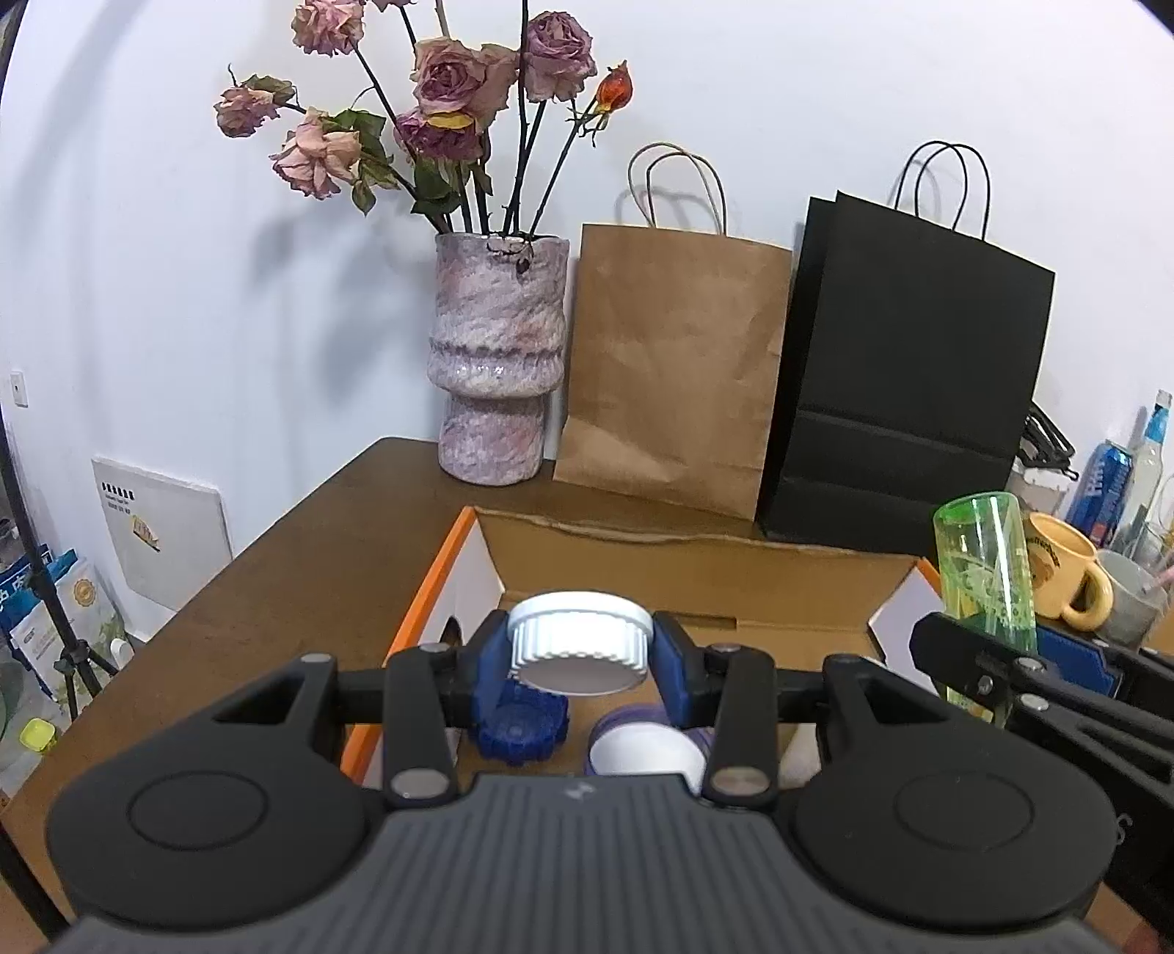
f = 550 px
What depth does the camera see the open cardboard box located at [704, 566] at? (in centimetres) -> 36.7 cm
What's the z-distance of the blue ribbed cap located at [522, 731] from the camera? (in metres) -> 0.259 m
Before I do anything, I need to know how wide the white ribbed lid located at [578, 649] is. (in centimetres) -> 3.6 cm
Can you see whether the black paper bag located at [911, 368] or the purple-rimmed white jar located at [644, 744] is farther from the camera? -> the black paper bag
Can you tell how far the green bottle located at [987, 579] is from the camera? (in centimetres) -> 13.0 cm
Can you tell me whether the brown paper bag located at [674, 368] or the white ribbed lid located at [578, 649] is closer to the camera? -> the white ribbed lid
